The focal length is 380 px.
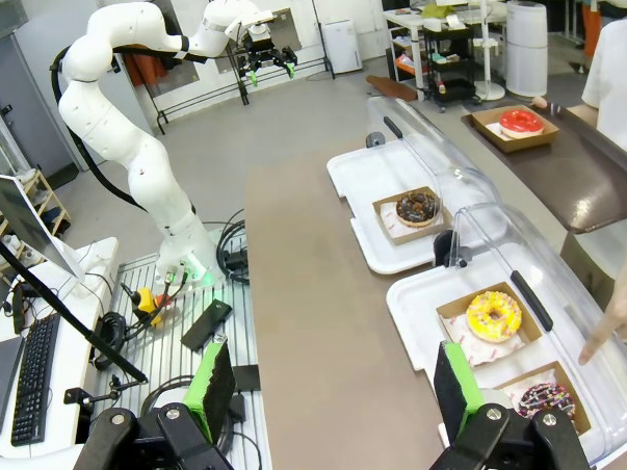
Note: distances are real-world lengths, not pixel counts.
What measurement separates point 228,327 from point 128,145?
1.663 ft

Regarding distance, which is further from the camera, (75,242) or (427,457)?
(75,242)

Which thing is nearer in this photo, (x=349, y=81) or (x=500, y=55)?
(x=500, y=55)

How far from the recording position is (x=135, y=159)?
0.803 meters

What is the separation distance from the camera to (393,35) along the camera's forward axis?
3.396m

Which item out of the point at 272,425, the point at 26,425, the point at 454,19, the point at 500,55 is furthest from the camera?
the point at 500,55

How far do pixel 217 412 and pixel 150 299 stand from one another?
3.027 feet

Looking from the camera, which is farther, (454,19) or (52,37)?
(52,37)

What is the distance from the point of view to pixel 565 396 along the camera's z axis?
42.5 centimetres

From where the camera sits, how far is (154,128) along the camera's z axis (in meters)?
4.179

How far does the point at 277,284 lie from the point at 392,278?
0.239 m

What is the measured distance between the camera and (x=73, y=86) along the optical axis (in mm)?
659

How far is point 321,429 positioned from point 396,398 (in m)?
0.127

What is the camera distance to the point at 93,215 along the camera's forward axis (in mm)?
3091

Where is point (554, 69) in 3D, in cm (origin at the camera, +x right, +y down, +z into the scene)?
(274.7, -190.5, 338.4)

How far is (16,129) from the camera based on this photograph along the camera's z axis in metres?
3.584

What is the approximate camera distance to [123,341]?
35.24 inches

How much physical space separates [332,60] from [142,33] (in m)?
3.639

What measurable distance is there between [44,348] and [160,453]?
43.31 inches

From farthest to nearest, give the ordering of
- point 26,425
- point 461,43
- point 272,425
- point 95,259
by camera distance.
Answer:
point 461,43 > point 95,259 > point 26,425 > point 272,425

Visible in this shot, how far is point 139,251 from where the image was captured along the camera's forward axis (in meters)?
2.426

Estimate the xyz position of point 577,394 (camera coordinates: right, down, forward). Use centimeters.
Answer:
(39.1, 23.3, 42.3)

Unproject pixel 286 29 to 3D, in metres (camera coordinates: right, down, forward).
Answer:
(-0.304, -2.323, 3.831)
